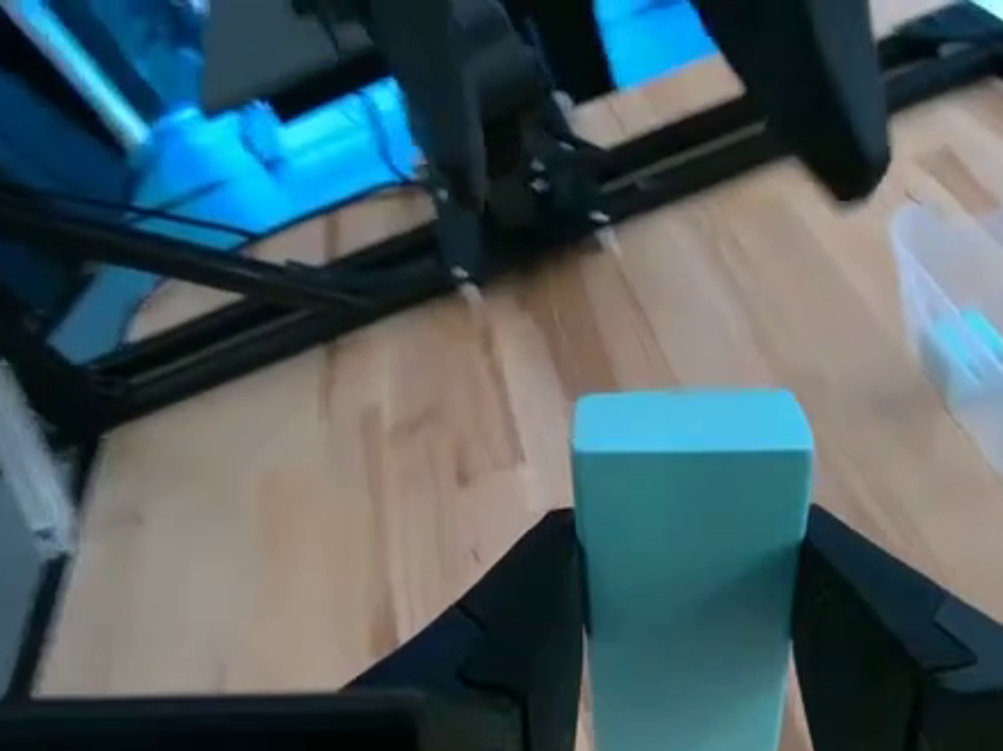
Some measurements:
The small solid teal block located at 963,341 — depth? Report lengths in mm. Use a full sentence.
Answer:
The estimated depth of the small solid teal block located at 963,341 from the camera is 326 mm.
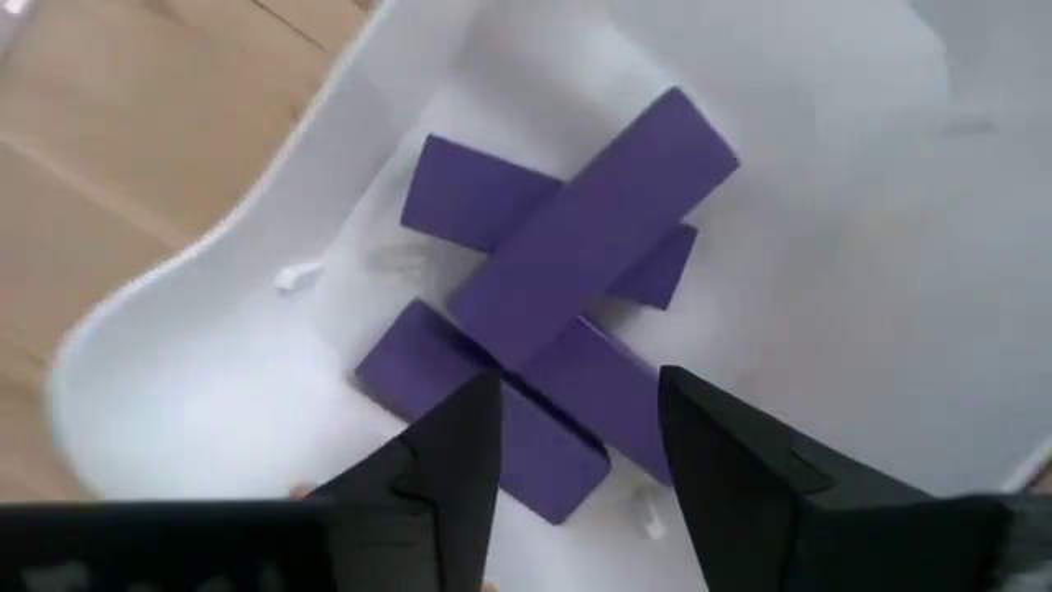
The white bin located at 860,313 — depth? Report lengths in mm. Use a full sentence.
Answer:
The estimated depth of the white bin located at 860,313 from the camera is 164 mm.
